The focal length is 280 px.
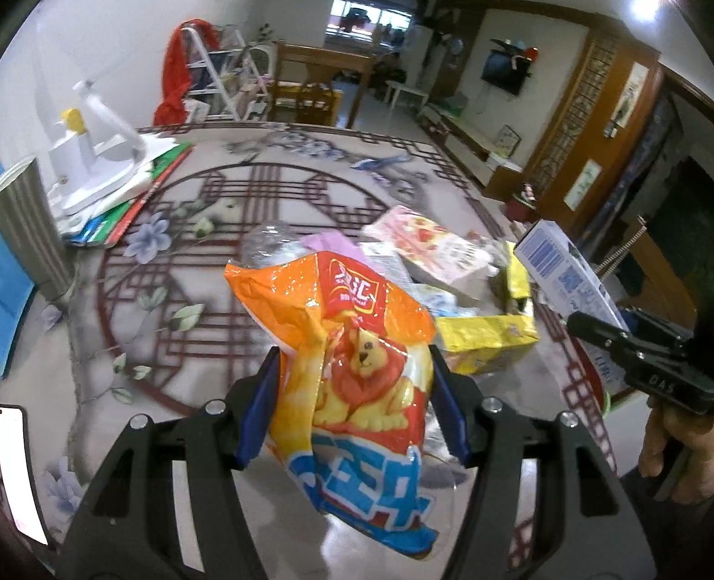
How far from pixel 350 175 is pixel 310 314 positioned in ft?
1.416

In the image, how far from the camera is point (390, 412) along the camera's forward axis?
0.268 feet

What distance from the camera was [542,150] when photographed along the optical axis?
1.915m

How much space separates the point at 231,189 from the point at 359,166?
25.1 cm

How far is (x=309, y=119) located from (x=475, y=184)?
2.051m

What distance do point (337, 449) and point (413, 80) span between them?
5.260 meters

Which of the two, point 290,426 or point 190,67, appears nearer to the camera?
point 290,426

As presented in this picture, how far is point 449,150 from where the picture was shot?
280.7 centimetres

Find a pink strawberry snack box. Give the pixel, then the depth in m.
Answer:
(429,250), 0.316 m

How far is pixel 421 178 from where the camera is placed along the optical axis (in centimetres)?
54.3

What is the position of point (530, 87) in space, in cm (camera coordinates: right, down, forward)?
(179.4, -205.4, 187.9)

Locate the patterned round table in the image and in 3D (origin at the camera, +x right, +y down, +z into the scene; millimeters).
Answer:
(175, 277), at (-200, -12, 262)

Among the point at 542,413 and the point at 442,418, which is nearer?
the point at 442,418

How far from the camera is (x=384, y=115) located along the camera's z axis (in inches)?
131.53

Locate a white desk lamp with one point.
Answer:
(78, 158)

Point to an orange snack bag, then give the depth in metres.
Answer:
(352, 359), 0.091 metres

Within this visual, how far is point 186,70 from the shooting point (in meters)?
0.604

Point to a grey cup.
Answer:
(25, 223)

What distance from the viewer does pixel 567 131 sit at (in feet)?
5.268

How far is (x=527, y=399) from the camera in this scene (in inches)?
10.62

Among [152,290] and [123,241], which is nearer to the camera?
[152,290]

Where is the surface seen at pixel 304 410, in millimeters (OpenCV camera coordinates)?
(-17, 38, 82)
